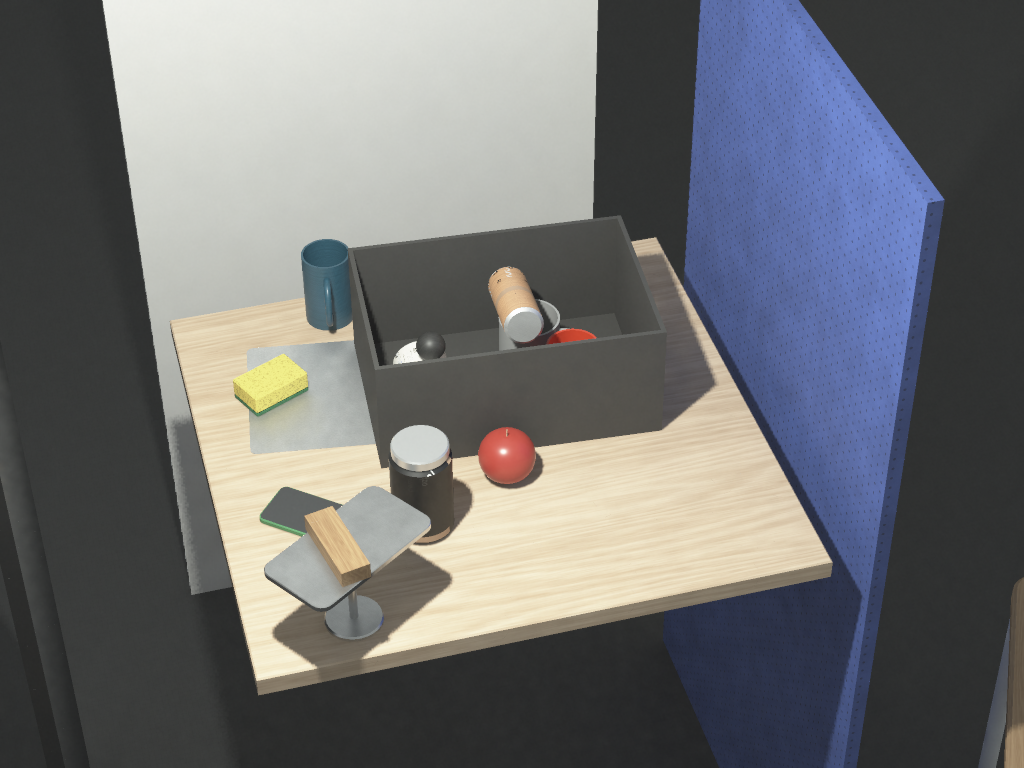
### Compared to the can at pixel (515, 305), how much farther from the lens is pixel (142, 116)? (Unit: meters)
~0.44 m

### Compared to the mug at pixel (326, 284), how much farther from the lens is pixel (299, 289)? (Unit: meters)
~0.56 m

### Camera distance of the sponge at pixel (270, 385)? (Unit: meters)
~2.88 m

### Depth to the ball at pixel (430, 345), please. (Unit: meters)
~2.82 m

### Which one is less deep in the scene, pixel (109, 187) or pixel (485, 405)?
pixel (485, 405)

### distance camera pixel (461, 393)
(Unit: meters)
~2.75 m

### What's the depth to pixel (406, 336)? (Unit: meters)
~3.00 m

